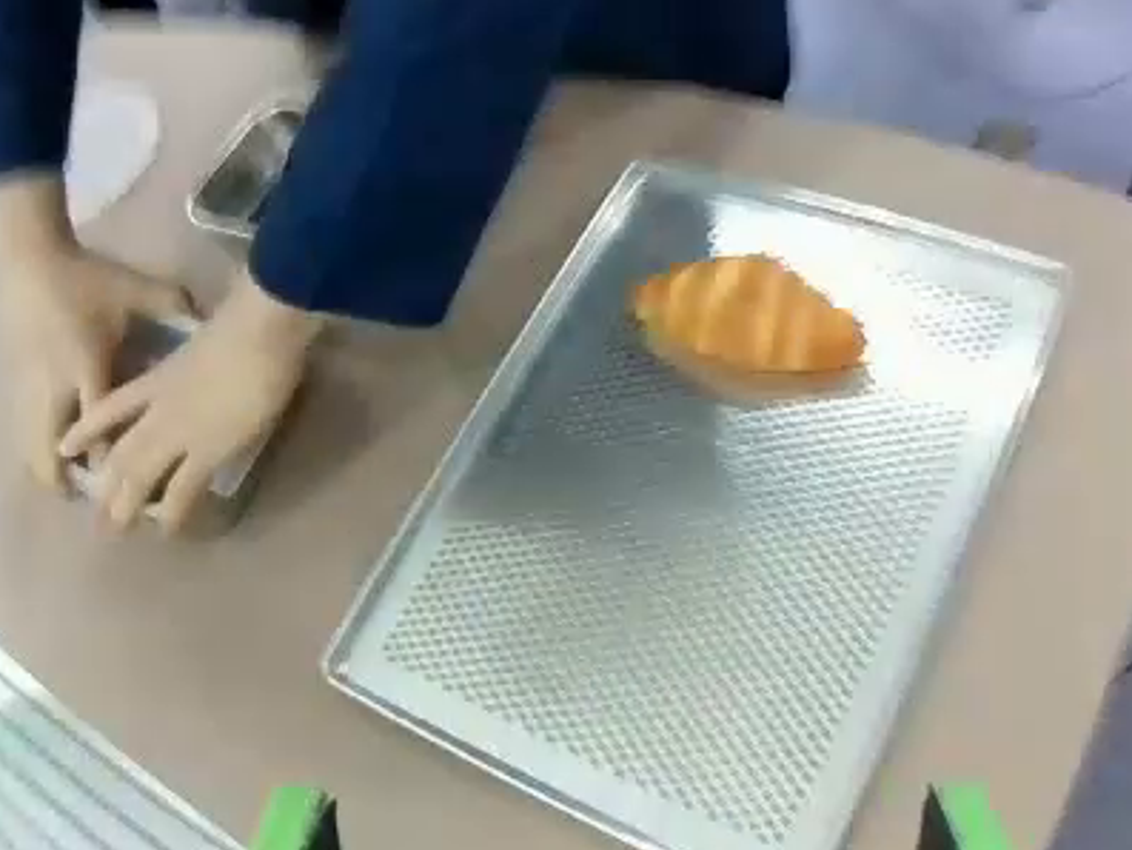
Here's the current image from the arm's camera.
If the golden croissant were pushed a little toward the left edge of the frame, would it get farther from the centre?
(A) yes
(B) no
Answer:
B
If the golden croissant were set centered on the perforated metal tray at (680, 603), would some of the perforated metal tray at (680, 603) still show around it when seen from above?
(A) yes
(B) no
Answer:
A
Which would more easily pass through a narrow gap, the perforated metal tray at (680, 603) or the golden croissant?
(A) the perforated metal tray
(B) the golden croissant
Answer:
B
